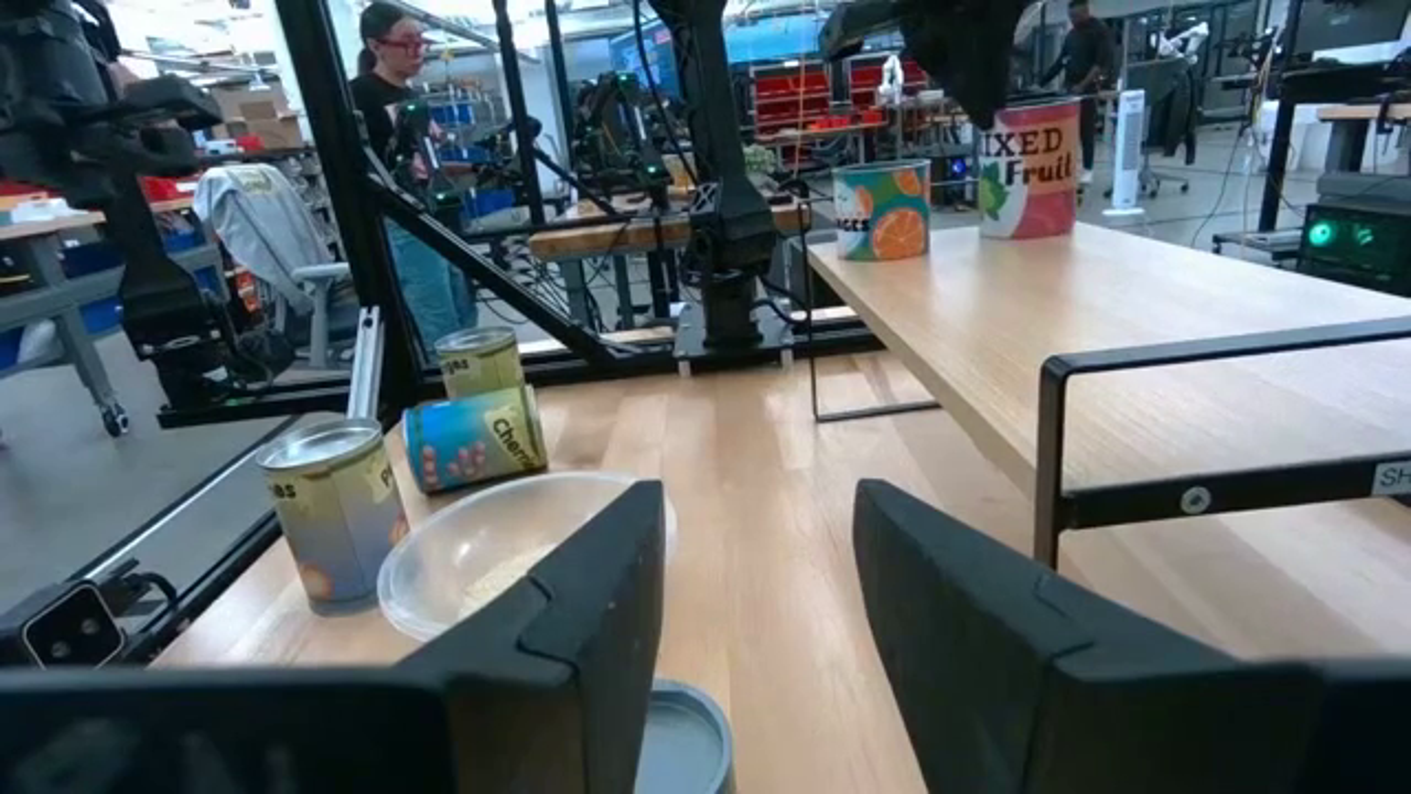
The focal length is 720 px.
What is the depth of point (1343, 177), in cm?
257.8
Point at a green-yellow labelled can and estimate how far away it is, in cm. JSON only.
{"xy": [477, 353], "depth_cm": 57.8}
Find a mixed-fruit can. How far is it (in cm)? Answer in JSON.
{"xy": [325, 464], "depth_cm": 39.1}
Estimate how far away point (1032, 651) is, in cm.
6.1
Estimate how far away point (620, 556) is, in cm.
7.5
